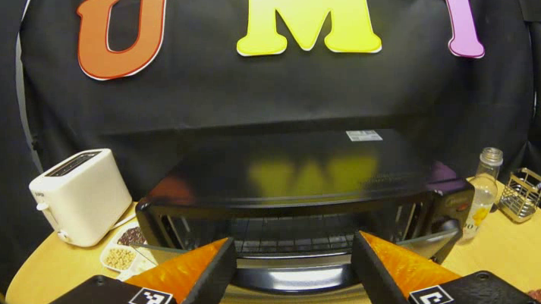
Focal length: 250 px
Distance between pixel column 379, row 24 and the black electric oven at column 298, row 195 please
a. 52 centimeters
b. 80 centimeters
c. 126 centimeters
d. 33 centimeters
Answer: a.
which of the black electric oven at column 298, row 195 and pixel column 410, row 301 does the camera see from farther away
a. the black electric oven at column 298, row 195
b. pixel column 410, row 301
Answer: a.
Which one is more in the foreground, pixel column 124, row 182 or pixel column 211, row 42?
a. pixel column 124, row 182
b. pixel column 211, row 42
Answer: b.
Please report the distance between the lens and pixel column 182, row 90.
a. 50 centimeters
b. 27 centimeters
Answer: a.
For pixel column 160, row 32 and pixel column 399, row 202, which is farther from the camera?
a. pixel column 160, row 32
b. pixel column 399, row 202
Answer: a.
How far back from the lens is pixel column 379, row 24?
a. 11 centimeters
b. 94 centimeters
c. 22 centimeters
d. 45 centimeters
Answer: d.
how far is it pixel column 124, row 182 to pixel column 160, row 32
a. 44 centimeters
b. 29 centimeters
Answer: a.
